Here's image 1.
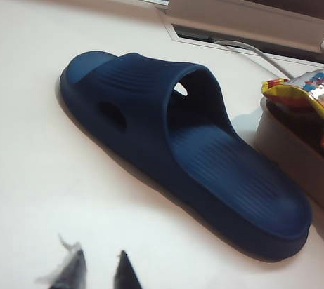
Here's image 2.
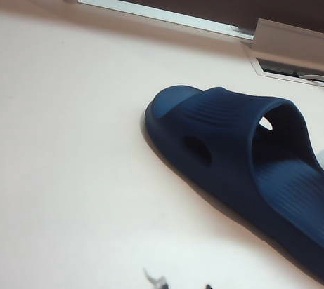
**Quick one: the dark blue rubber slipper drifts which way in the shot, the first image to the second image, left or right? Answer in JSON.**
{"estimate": "right"}

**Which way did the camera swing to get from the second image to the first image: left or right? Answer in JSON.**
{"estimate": "right"}

